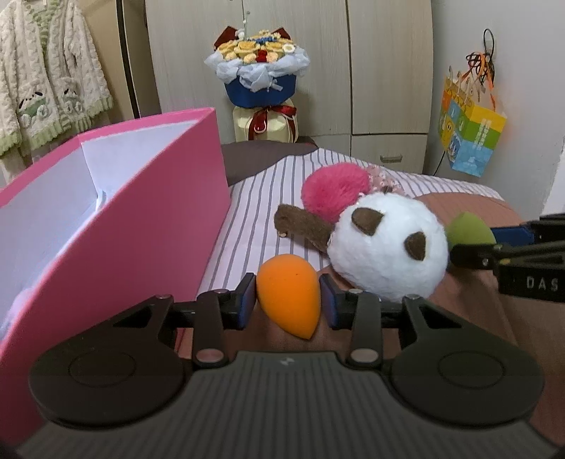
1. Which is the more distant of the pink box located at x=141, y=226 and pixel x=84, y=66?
My answer is pixel x=84, y=66.
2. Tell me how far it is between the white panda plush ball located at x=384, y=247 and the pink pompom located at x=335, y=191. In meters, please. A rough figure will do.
Best guess: 0.07 meters.
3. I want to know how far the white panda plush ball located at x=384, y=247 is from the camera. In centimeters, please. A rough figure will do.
About 14 centimeters.
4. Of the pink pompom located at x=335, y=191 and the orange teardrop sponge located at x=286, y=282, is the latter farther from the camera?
no
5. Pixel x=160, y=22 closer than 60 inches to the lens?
yes
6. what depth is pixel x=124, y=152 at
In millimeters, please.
Around 264 millimeters.
